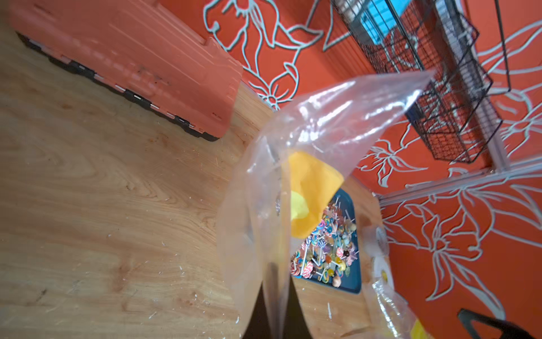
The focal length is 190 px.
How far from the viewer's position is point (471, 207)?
2.195 ft

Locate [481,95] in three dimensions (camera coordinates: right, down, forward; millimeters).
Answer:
(488, -150, 446)

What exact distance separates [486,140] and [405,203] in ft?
1.165

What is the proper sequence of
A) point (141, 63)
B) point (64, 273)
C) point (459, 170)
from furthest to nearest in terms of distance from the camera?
1. point (459, 170)
2. point (141, 63)
3. point (64, 273)

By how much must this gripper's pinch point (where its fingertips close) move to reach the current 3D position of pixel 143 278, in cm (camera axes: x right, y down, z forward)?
(-16.4, 8.4, 14.2)

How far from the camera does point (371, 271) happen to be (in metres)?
0.592

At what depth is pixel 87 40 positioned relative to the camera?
0.761 feet

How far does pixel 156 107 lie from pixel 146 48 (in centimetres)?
8.2

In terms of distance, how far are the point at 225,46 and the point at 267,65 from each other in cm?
10.5

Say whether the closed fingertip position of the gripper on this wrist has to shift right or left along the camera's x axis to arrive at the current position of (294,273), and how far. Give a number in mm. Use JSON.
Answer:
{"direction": "right", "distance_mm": 38}

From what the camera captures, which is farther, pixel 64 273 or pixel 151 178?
pixel 151 178

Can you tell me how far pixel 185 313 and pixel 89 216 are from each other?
165mm

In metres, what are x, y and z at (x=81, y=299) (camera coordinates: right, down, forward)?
(-0.203, 0.133, 0.199)

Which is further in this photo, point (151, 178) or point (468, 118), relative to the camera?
point (468, 118)

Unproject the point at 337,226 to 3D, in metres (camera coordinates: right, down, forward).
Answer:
(0.164, 0.152, 0.494)

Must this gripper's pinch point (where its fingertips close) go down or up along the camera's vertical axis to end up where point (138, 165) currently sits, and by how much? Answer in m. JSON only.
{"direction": "up", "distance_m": 0.049}

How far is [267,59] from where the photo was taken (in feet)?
1.503

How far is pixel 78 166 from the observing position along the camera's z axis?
0.760 feet

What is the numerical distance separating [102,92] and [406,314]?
76.0 centimetres

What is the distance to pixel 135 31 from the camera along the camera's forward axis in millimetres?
278

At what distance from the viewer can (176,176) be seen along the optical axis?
30.5cm

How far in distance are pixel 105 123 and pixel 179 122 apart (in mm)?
94

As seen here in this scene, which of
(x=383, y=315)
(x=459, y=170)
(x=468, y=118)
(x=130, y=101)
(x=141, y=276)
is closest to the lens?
(x=141, y=276)

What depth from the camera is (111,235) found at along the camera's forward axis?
230mm

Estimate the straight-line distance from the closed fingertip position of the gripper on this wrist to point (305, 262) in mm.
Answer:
326

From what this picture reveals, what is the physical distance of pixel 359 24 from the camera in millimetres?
260

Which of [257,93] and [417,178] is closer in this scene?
[257,93]
